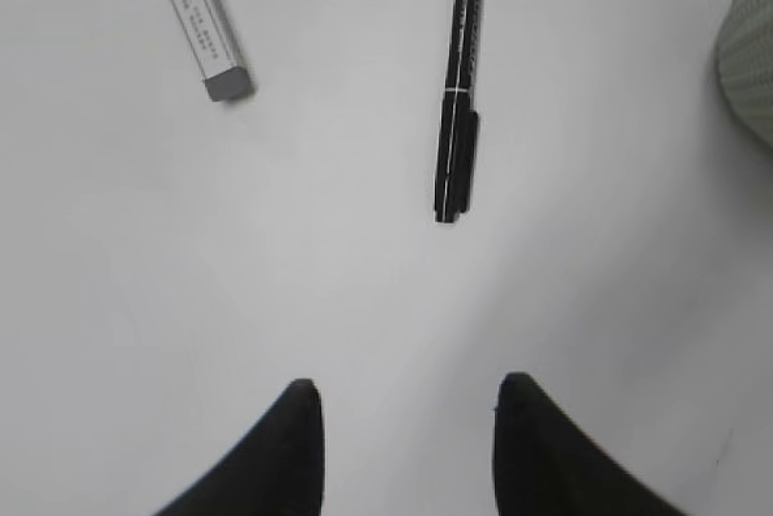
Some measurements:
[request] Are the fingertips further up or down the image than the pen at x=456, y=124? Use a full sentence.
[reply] In the image, the fingertips appear further down.
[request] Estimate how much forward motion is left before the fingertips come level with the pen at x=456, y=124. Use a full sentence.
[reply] The axial distance from the jaws to the pen at x=456, y=124 is 5.5 in.
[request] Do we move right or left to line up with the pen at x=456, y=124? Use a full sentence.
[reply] For alignment with the pen at x=456, y=124, the direction of travel is right.
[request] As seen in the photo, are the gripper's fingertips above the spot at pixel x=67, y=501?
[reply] Yes.
